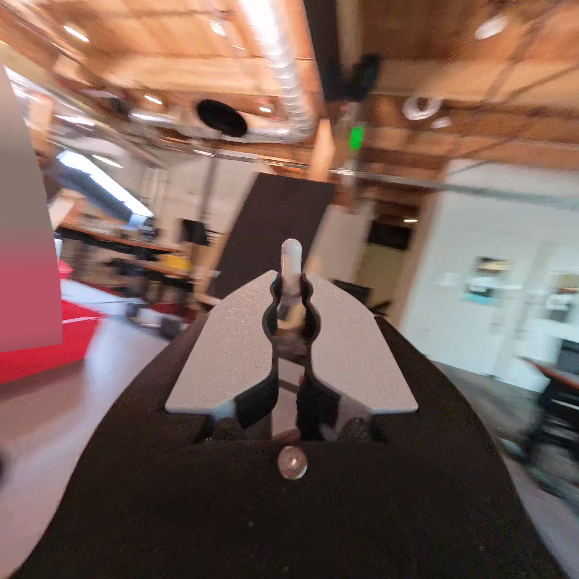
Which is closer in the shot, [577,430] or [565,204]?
[577,430]

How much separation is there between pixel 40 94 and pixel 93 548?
21.411ft

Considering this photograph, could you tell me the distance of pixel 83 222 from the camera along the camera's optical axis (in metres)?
2.916

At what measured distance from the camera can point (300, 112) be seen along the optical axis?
9.120 ft

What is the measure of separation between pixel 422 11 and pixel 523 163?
256.1cm

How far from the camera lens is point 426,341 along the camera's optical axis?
450.1cm

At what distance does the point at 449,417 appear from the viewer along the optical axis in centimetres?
6.2

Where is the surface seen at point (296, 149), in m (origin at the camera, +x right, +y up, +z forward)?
(0.136, 2.793, 5.009)

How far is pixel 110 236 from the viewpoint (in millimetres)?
2421

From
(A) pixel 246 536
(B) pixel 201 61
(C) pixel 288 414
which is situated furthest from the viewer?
(B) pixel 201 61

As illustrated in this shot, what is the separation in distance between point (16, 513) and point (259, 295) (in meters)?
0.381

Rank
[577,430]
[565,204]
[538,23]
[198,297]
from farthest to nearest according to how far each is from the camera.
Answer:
[565,204] > [577,430] > [538,23] > [198,297]

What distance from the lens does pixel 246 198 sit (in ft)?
2.673

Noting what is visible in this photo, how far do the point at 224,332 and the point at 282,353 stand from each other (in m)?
2.948

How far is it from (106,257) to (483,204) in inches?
267.03

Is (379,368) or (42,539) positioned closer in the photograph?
(42,539)

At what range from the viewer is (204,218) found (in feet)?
6.170

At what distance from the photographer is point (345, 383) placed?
2.75 inches

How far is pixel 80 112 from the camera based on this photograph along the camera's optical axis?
4354 millimetres

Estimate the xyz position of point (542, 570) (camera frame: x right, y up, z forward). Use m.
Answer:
(0.041, -0.046, 0.040)

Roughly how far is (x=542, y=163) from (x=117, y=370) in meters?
5.171

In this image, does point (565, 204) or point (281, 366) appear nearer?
point (281, 366)

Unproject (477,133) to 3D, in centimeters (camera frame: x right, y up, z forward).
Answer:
(266.2, 220.9, 353.2)
